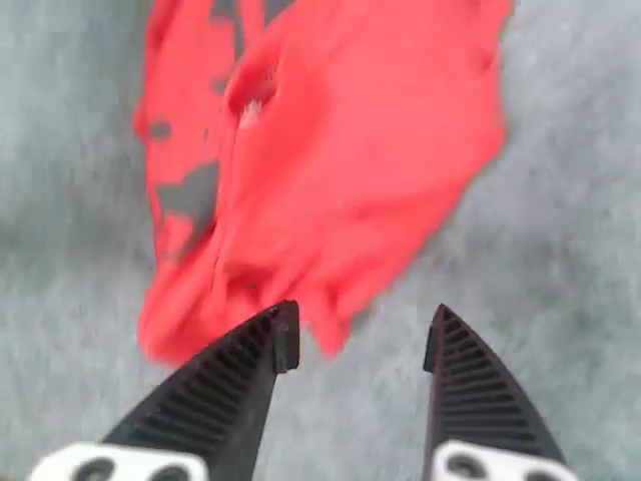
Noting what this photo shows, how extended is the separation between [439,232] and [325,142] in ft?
0.251

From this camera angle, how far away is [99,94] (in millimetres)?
214

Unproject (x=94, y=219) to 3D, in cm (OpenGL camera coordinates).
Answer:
(-11.7, 1.0, -22.5)

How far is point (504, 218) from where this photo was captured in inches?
9.46

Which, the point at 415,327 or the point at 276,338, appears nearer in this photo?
the point at 276,338

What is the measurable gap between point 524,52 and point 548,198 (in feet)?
0.246

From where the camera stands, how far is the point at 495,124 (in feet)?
0.749

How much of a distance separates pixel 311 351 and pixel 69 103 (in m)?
0.171

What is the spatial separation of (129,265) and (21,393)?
0.299 feet

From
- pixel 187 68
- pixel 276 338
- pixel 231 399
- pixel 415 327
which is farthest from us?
pixel 415 327

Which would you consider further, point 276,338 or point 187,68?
point 187,68

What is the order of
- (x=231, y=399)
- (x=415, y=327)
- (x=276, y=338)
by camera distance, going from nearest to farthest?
(x=231, y=399) → (x=276, y=338) → (x=415, y=327)

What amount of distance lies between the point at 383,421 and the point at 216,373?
0.181 meters

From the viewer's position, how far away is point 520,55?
0.735ft

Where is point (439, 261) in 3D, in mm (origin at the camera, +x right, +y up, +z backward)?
(59, -11, -242)

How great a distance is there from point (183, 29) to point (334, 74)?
0.236 ft

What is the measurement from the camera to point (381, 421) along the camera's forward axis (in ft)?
0.842

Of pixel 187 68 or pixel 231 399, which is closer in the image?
pixel 231 399

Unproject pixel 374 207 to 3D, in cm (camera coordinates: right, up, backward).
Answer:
(2.3, 1.7, -22.9)

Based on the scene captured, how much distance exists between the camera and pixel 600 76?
22.8cm

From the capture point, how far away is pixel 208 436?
8.3 centimetres

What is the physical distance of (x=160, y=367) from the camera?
0.242 metres

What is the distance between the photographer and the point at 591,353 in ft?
0.847
